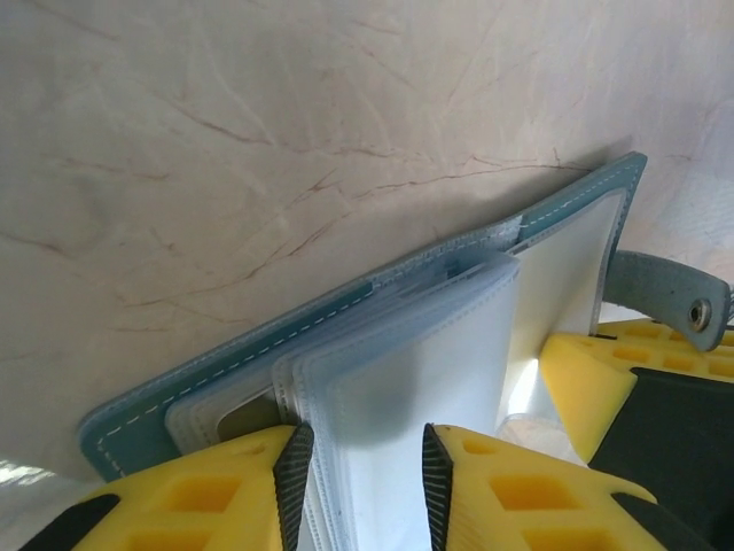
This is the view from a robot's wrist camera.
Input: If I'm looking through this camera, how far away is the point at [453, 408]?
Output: 4.7 inches
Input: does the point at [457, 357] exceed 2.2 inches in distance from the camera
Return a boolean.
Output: True
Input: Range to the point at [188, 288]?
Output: 2.8 inches
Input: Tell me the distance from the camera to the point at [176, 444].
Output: 3.3 inches
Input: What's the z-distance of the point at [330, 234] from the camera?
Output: 3.3 inches
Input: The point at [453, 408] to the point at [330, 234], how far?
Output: 2.5 inches
